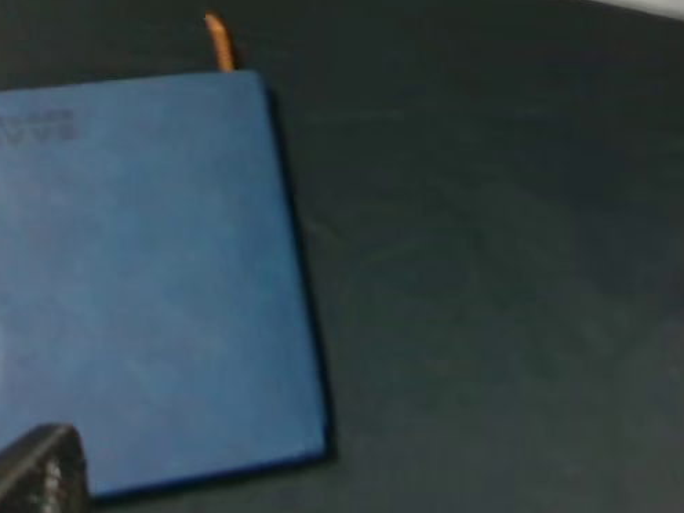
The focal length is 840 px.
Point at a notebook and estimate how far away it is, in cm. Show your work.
Pixel: (135, 276)
Edge pixels: (113, 80), (159, 491)
Size in pixels = sqrt((159 - 113)^2 + (491 - 80)^2) = 414 px
Actual size: about 21.9 cm
Distance = focal length * actual size / size in pixels = 840 * 21.9 / 414 = 44.4 cm
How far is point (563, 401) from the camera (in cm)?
44.3
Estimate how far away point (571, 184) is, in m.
0.49
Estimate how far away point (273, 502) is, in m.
0.40
